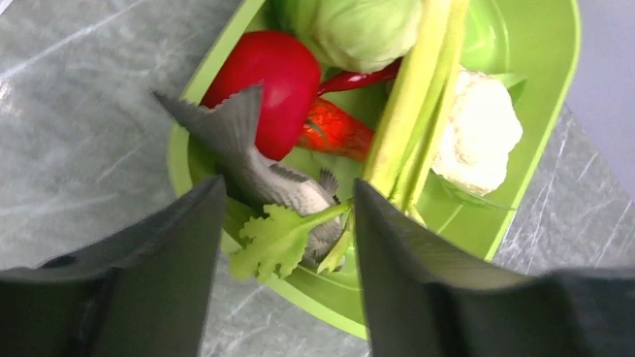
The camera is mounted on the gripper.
For the next grasp on the grey toy fish, shift left or shift right?
Answer:
left
Is the lime-green tray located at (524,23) left or right of the gripper, and by how much? A rough figure will do.
Answer:
0.22m to the right
Distance the end effector must still advance to come level with the lime-green tray? A rough figure will do.
Answer:
0.26m
What's the camera depth reading for the grey toy fish? A rough figure will do.
Answer:
0.19m
